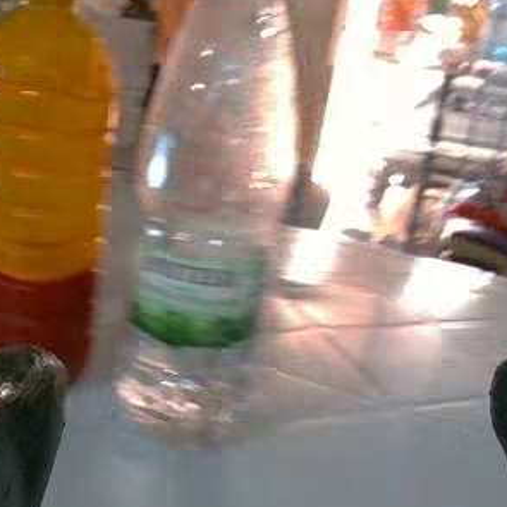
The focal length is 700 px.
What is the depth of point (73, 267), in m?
0.32
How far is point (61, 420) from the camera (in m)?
0.10
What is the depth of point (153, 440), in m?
0.31
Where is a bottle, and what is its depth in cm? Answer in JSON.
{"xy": [219, 152], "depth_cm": 26.8}
